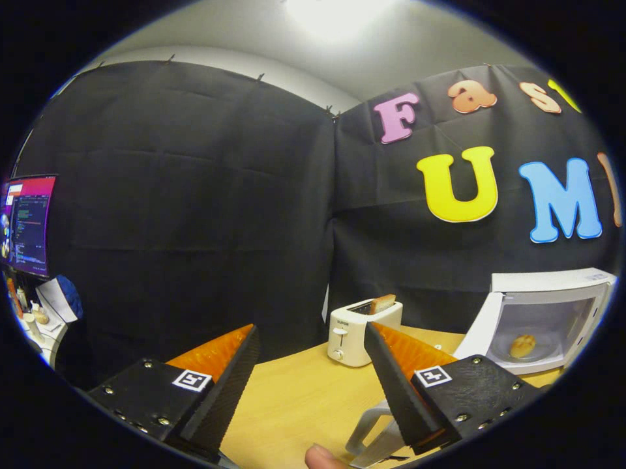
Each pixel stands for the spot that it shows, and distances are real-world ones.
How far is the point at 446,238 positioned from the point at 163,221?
96.5 centimetres

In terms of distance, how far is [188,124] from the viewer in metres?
0.65

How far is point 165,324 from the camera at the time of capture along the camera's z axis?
0.55 m

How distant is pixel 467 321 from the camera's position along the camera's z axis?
51.5 centimetres

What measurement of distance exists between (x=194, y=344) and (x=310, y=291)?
56.4 centimetres

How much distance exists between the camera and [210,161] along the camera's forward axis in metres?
0.71

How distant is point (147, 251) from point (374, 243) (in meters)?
0.86

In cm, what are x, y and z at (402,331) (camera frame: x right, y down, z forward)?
(31.5, 38.7, 63.2)

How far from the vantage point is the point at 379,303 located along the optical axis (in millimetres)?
474

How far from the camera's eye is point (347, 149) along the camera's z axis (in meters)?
1.08

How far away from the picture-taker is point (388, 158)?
2.881 ft

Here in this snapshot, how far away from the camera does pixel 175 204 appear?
62.4cm

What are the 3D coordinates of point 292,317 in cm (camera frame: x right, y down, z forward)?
(-8.9, 41.4, 86.3)

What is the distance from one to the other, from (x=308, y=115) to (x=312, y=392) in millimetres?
1377

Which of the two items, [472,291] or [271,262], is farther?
[271,262]

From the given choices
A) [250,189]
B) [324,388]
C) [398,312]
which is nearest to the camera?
[324,388]

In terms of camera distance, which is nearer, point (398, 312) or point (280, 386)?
point (280, 386)

